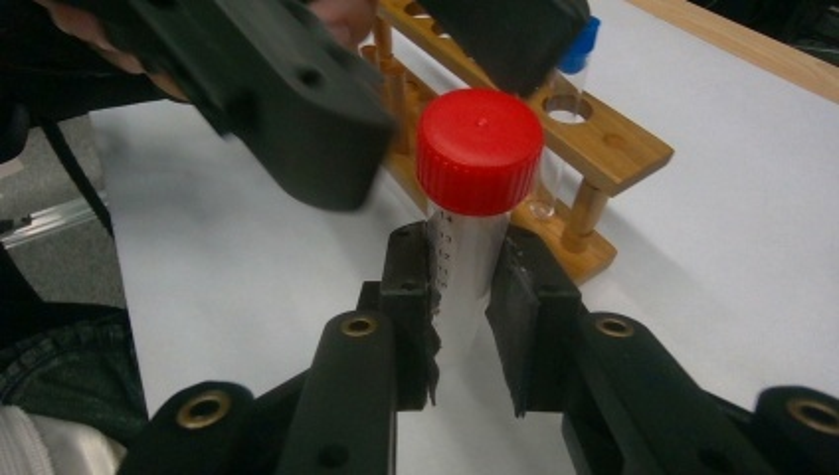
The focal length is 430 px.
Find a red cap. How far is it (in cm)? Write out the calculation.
Pixel: (479, 129)
Edge pixels: (480, 90), (480, 214)
Apparent size = 214 - 90 = 124 px
Physical size ≈ 1.9 cm
Distance = focal length * physical size / apparent size = 430 * 1.9 / 124 = 6.6 cm
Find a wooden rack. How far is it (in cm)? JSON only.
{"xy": [616, 153], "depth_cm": 17.7}
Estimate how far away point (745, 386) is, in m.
0.201
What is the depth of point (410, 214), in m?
0.272
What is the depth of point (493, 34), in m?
0.097
